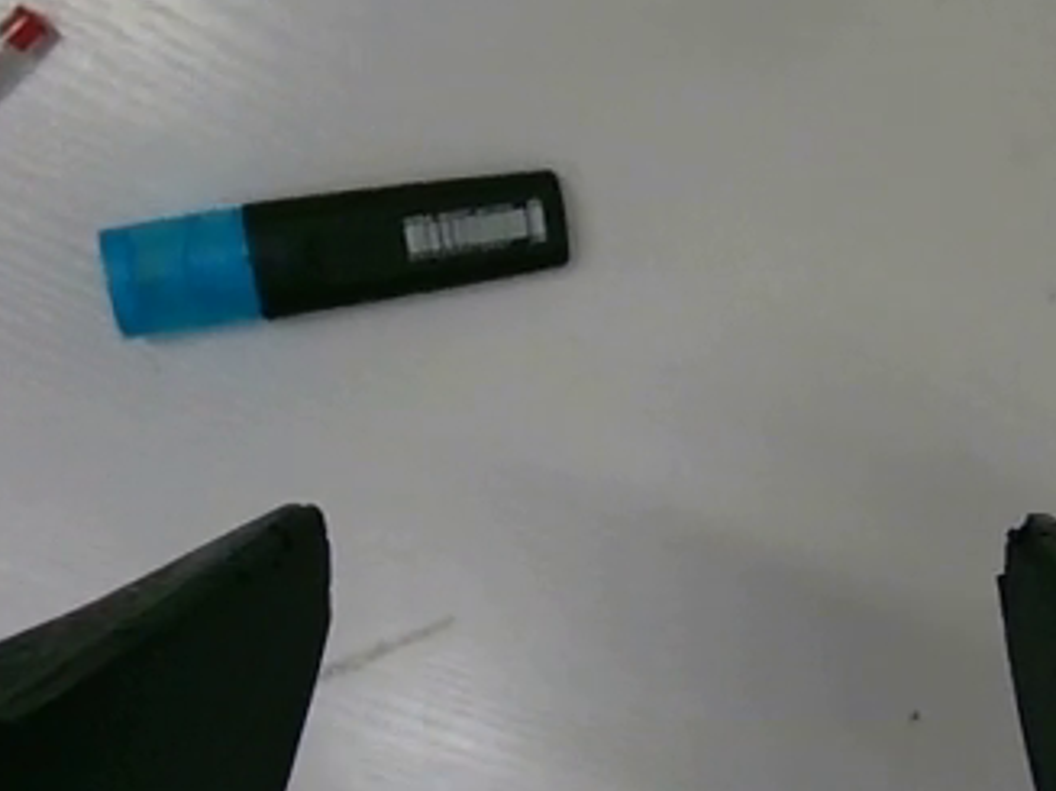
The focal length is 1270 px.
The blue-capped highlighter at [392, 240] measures 1.0 inches across.
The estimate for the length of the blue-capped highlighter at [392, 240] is 4.1 inches.
